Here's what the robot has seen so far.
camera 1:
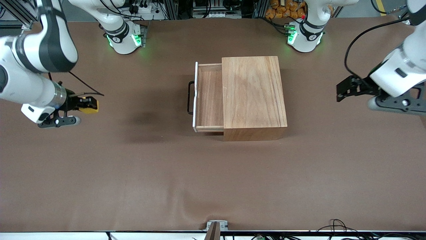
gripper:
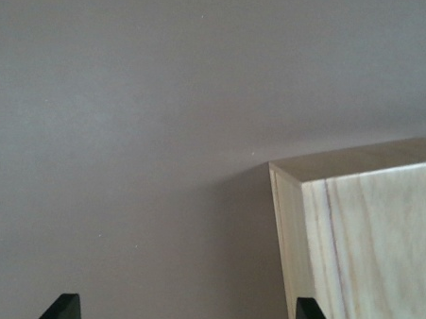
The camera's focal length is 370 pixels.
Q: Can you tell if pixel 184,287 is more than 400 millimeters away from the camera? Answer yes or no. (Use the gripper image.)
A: yes
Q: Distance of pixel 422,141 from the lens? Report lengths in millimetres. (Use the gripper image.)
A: 582
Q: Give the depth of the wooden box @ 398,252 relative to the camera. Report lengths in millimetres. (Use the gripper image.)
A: 426
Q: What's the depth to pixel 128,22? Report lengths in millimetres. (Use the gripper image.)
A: 596
